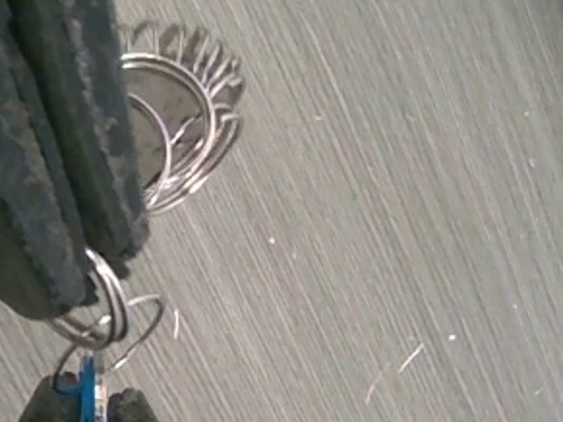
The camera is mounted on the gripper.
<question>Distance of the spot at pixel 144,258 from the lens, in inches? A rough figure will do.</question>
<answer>11 in.</answer>
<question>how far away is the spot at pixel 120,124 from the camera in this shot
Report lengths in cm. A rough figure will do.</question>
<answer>8 cm.</answer>
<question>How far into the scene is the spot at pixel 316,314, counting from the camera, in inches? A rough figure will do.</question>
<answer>13 in.</answer>
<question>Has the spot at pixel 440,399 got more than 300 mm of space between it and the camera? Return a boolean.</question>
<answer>True</answer>
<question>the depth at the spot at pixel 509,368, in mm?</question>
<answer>394 mm.</answer>
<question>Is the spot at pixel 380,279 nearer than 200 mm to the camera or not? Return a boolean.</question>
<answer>False</answer>
